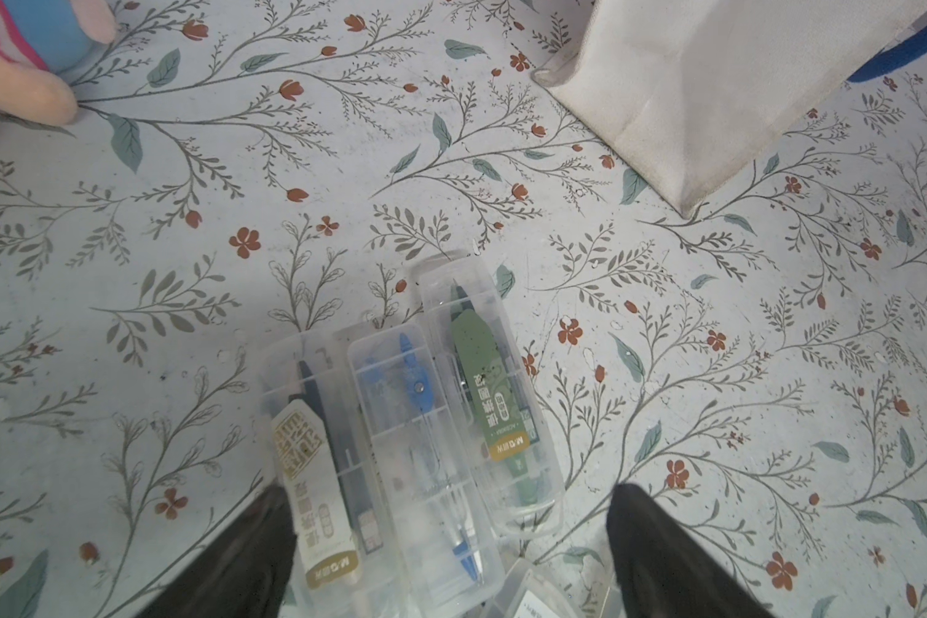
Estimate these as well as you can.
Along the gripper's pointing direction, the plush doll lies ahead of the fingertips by 164 millimeters.
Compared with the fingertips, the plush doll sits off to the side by 213 millimeters to the left.
